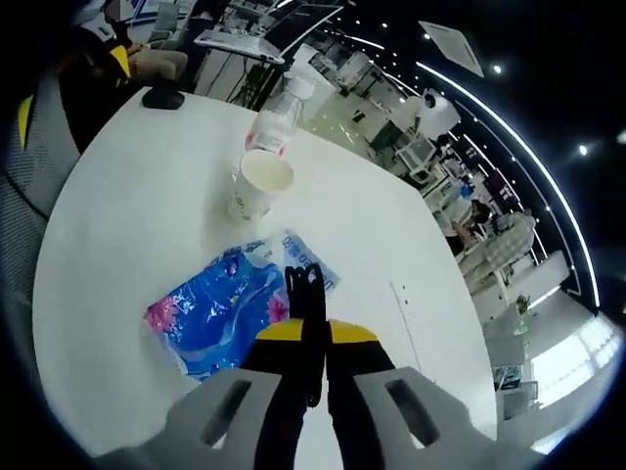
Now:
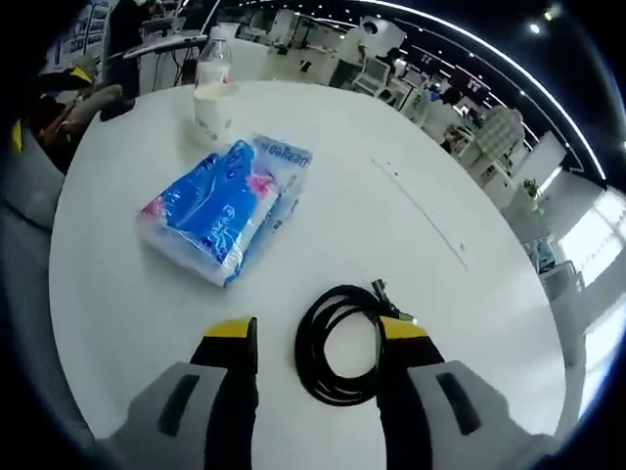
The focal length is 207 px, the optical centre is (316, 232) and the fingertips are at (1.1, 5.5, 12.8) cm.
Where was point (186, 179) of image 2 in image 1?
[204, 279]
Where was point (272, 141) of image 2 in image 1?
[304, 247]
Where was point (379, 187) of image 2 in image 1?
[386, 318]
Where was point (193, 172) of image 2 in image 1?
[213, 271]
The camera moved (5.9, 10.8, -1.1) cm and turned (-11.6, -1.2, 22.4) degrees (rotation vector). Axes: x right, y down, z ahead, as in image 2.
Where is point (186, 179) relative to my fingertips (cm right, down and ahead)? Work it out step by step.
In image 1: (204, 279)
Lens distortion: too large to triangulate
Depth ≈ 18.2 cm
Right of the camera ≈ -13.7 cm
Down from the camera ≈ -5.5 cm
From the fingertips = (right, down, depth) − fingertips = (-13.7, -5.5, 18.2) − (1.1, 5.5, 12.8) = (-14.8, -11.0, 5.4) cm
Between the fingers? no
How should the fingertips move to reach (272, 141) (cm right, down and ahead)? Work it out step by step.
In image 1: (304, 247)
Lens distortion: too large to triangulate
Depth ≈ 27.4 cm
Right of the camera ≈ -6.4 cm
Down from the camera ≈ -13.1 cm
From the fingertips = (right, down, depth) − fingertips = (-6.4, -13.1, 27.4) − (1.1, 5.5, 12.8) = (-7.5, -18.6, 14.6) cm
Between the fingers? no
